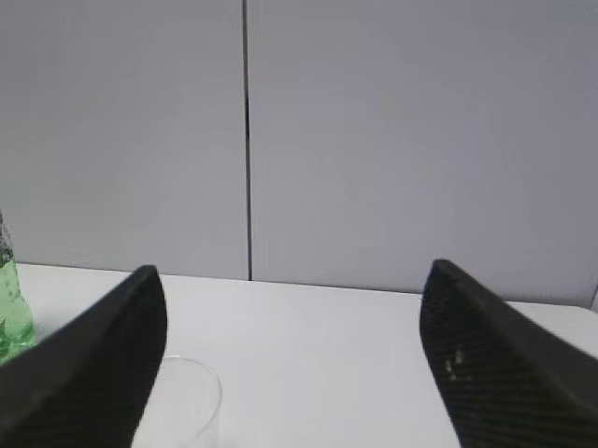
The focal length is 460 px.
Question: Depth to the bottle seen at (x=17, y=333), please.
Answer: 44.0 cm

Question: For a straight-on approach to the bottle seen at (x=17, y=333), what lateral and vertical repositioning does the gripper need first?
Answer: 26.2 cm to the left and 21.9 cm down

